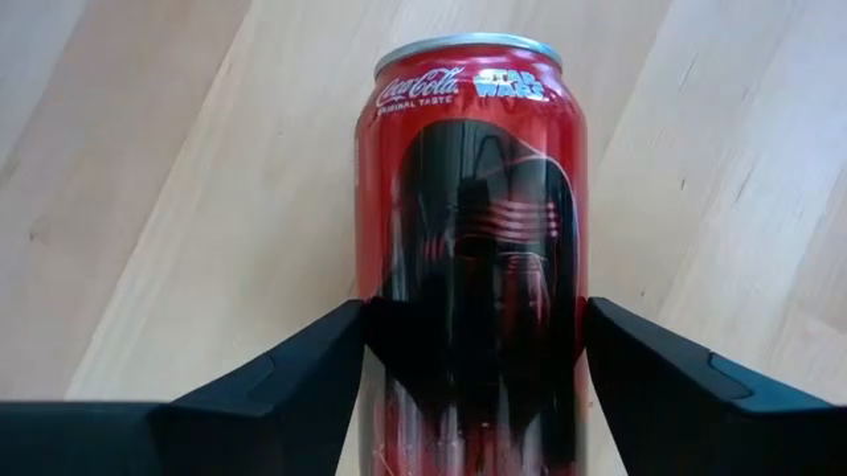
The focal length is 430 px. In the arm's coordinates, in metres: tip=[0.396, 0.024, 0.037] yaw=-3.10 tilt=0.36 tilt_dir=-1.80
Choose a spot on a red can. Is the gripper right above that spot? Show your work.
Red can: pixel (471, 192)
Going straight down, the gripper lands at: (466, 317)
Error right in the image ~ -0.003 m
Error up in the image ~ 0.029 m
Image right, in the arm's axes = (cos(yaw), sin(yaw)) = (cos(-3.10), sin(-3.10)) = (-0.999, -0.042)
Image up, in the arm's axes = (-sin(yaw), cos(yaw)) = (0.042, -0.999)
Move = error right * image right + error up * image up = -0.003 * (-0.999, -0.042) + 0.029 * (0.042, -0.999) = (0.004, -0.029) m
Target = tip + move = (0.396, 0.024) + (0.004, -0.029) = (0.400, -0.005) m
Length of the move = sqrt(0.004**2 + (-0.029)**2) = 0.029 m
Lined up (within 0.02 m)? 0.029 >= 0.02, so no
